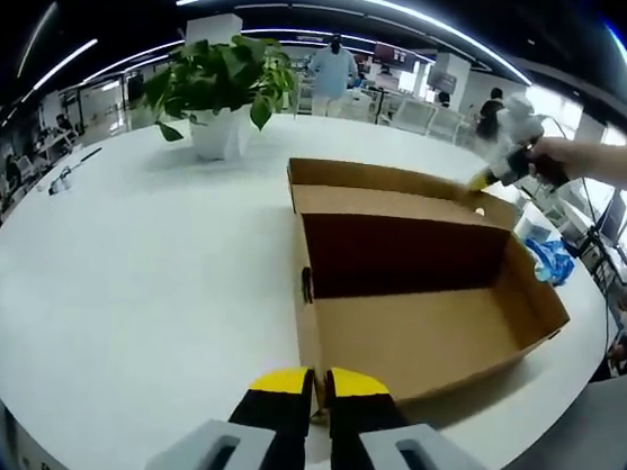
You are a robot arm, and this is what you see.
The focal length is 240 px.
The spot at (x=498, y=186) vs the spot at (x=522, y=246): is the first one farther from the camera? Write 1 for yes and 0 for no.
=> 1
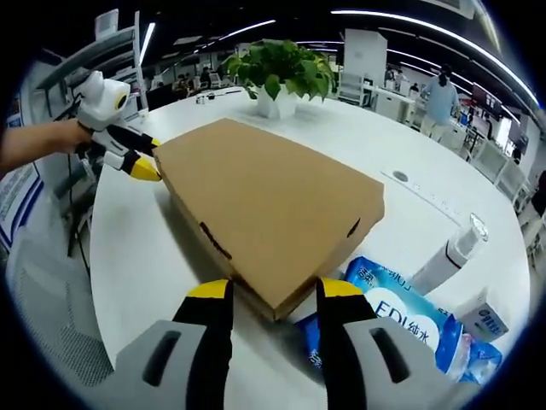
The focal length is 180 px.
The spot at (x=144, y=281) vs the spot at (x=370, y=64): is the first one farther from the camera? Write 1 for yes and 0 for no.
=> 0
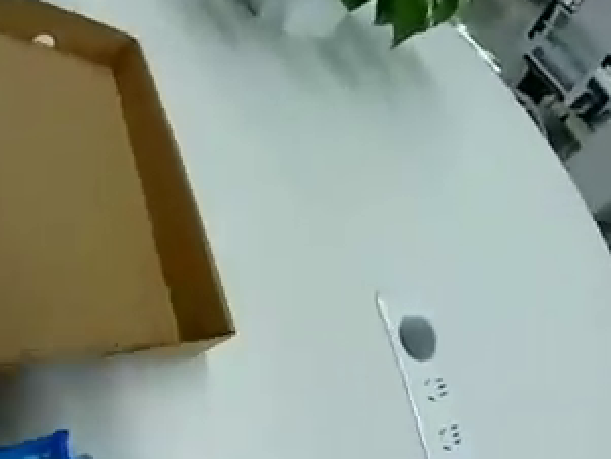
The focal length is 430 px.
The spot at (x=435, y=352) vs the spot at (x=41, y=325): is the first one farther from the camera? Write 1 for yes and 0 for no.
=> 1
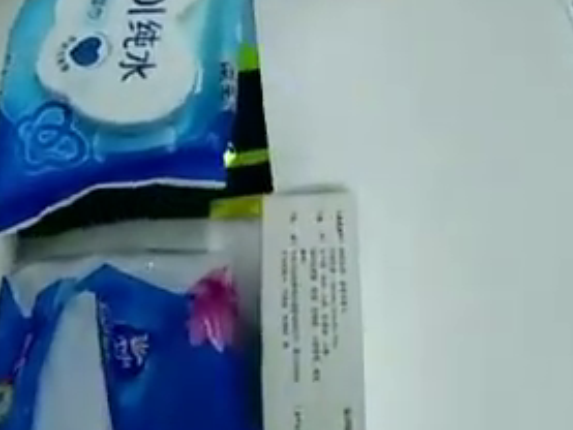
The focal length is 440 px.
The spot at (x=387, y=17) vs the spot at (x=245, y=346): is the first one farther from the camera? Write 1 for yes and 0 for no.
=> 1
